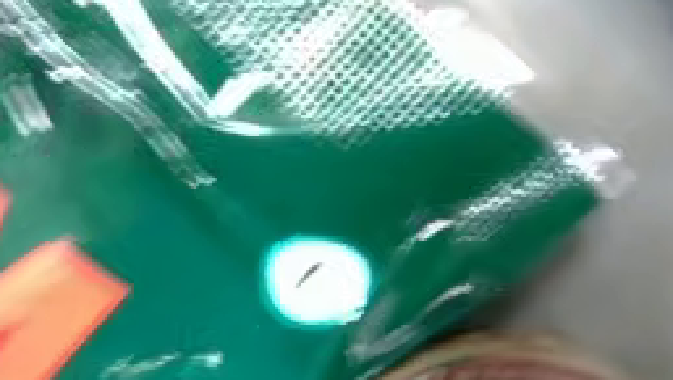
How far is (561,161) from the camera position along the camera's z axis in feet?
0.47

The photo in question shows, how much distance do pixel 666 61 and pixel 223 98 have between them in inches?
2.81

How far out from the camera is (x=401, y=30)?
0.14 m

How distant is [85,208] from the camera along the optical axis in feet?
0.47

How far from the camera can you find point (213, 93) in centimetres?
14.1

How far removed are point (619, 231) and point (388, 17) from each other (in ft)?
0.18

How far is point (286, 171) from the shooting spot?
0.469 feet

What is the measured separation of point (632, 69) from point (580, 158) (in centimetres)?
1.7

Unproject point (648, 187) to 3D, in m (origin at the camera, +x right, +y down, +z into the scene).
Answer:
(0.055, -0.001, 0.144)

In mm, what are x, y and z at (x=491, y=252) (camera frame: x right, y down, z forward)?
(26, 11, 143)

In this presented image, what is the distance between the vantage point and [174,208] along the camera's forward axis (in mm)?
144

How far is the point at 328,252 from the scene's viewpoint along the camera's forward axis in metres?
0.14

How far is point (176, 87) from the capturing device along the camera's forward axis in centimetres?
14.1

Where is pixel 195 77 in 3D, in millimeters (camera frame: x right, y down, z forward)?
(-21, -17, 141)

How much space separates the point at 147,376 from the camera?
0.15 m

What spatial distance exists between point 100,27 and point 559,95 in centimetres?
7.3

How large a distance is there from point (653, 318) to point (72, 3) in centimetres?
11.0
